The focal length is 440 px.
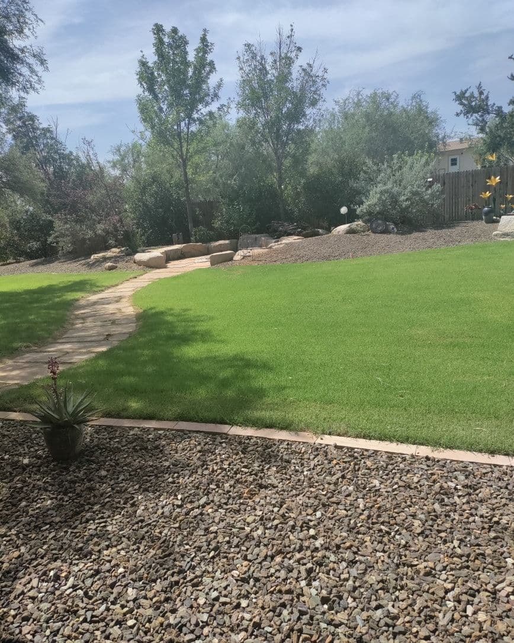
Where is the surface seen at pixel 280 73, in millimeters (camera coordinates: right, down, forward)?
(984, -10440, 18453)

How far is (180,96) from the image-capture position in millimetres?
17547

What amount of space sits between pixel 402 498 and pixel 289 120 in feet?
62.8

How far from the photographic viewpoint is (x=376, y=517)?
225 centimetres

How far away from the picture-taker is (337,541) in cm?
210

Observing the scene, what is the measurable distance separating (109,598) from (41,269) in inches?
696

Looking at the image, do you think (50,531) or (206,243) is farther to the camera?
(206,243)

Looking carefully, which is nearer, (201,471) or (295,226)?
(201,471)

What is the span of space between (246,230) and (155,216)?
459 cm

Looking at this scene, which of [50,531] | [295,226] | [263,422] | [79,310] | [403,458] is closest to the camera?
[50,531]

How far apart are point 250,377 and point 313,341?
1.24 m

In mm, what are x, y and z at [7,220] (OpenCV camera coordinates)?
(-11641, -4723, 20453)

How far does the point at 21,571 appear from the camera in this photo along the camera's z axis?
6.78ft

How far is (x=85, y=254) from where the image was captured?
19.1 meters

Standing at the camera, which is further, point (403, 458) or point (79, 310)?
point (79, 310)

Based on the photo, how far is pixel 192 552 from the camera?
2111mm

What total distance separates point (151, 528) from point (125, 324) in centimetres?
504

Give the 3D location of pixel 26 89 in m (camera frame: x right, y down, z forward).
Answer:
(-6.34, -6.38, 12.05)

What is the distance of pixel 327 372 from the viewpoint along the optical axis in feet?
13.7

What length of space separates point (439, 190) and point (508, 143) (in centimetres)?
1754

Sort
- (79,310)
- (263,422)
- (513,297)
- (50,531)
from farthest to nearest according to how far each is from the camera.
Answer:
(79,310) > (513,297) > (263,422) > (50,531)

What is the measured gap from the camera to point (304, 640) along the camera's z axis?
1650mm

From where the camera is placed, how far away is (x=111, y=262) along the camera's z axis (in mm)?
15789
